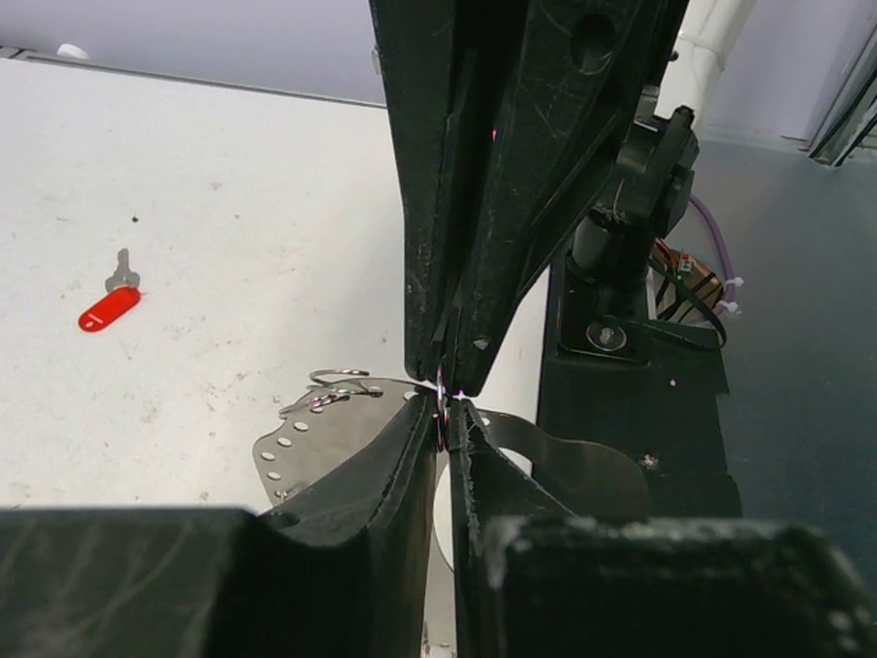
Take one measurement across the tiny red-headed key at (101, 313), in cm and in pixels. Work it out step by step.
True span ≈ 4.8 cm
Endpoints: (82, 329), (135, 288)
Span in pixels = √((135 - 82)² + (329 - 288)²) = 67 px
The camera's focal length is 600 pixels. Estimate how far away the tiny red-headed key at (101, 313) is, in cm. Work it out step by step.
Depth = focal length × true span / span in pixels = 600 × 4.8 / 67 = 43.0 cm
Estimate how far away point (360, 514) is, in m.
0.077
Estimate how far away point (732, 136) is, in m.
0.689
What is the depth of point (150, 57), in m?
0.755
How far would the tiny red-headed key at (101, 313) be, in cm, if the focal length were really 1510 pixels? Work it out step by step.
Depth = focal length × true span / span in pixels = 1510 × 4.8 / 67 = 108.2 cm
